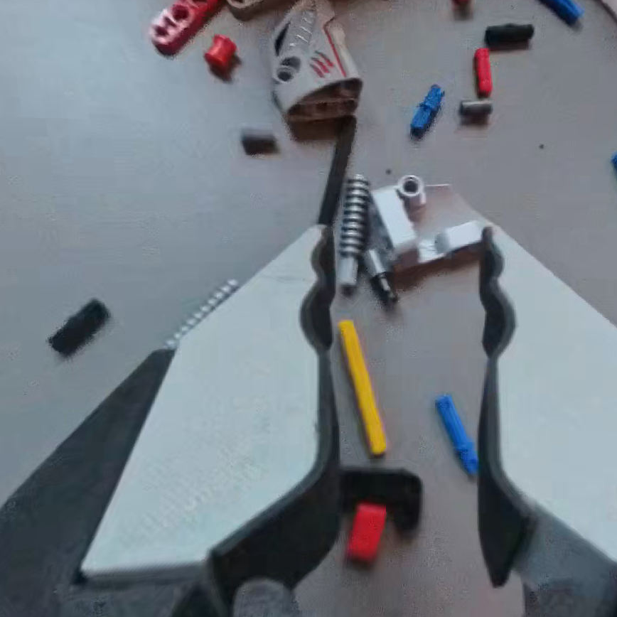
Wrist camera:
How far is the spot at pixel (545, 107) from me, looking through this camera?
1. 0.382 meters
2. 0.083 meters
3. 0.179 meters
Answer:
3.
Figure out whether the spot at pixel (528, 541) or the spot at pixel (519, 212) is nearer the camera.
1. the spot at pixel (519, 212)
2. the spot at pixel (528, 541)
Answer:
2.
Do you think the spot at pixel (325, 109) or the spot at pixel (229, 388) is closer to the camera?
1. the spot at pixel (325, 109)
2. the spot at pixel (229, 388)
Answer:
2.
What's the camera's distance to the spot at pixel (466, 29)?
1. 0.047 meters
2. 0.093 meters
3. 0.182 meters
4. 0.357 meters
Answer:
3.
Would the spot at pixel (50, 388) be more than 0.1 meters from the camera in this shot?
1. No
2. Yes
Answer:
2.
